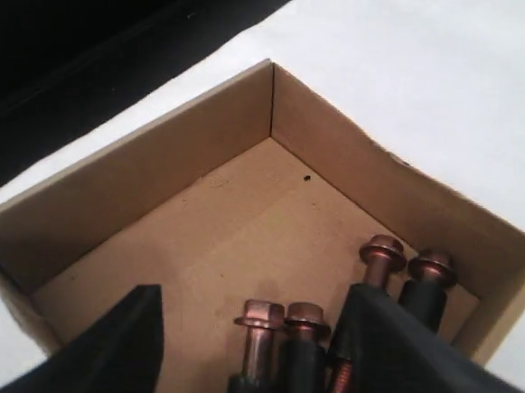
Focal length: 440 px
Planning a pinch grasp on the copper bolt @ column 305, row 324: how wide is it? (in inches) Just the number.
0.7
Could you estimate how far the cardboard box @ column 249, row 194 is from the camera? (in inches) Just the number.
9.2
